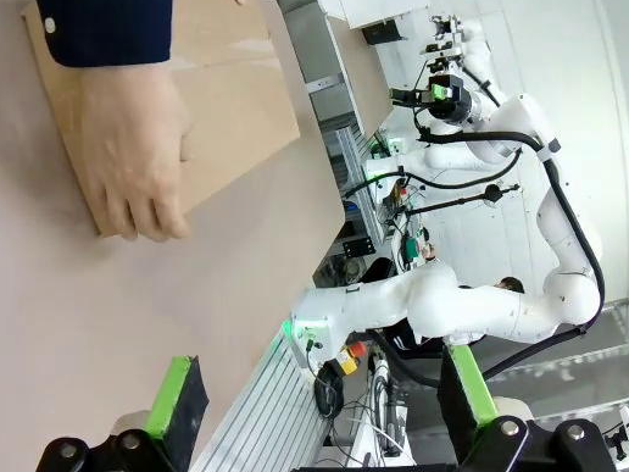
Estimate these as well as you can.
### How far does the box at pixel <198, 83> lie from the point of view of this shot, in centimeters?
44.8 centimeters.

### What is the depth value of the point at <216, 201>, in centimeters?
60.8 centimeters.

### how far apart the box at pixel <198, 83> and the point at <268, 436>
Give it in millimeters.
751 millimeters.

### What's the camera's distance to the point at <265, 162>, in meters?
0.774 meters.

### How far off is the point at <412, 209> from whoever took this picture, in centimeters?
254.1 centimeters.

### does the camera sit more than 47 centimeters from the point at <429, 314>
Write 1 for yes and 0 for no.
1

